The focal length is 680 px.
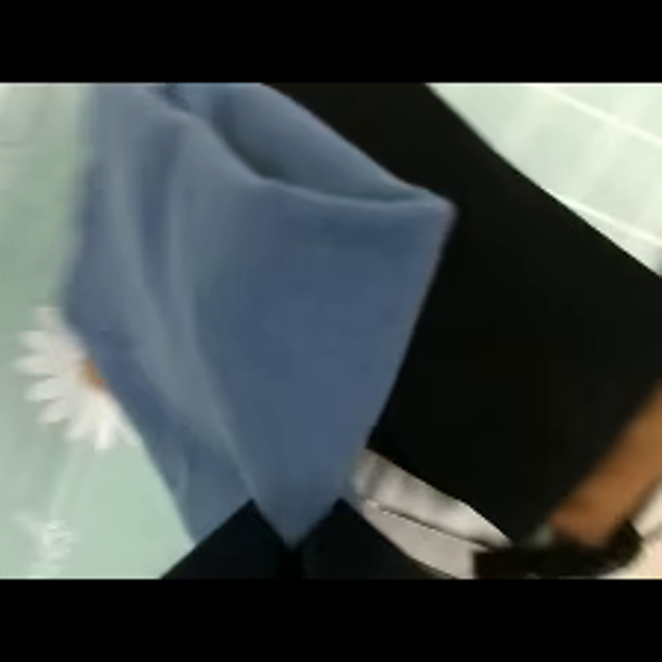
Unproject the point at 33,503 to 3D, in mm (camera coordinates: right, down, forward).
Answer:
(-194, 104, 520)

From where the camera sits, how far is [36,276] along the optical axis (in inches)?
18.87

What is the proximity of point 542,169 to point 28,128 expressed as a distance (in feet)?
1.114

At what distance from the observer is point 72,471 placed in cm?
51.3

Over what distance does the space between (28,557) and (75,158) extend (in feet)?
0.997

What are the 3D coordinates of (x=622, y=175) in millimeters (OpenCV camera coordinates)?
(212, -122, 432)

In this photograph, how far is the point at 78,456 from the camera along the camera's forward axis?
0.510m

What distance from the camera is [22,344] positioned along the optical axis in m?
0.494

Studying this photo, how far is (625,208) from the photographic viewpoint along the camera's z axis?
0.436 meters

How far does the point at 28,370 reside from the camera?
0.499 meters

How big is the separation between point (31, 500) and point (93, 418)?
0.085 meters

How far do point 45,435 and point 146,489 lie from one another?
0.085 metres

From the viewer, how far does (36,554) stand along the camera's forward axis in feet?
1.732

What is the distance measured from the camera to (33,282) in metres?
0.481

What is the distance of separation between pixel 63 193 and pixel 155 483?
0.218 meters

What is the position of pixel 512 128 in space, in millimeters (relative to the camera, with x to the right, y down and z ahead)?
(143, -152, 431)

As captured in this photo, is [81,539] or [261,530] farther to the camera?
[81,539]

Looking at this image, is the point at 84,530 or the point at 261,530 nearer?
the point at 261,530

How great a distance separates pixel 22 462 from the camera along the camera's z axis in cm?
51.4

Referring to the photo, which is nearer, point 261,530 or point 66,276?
point 261,530

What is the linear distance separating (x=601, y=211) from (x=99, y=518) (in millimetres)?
416
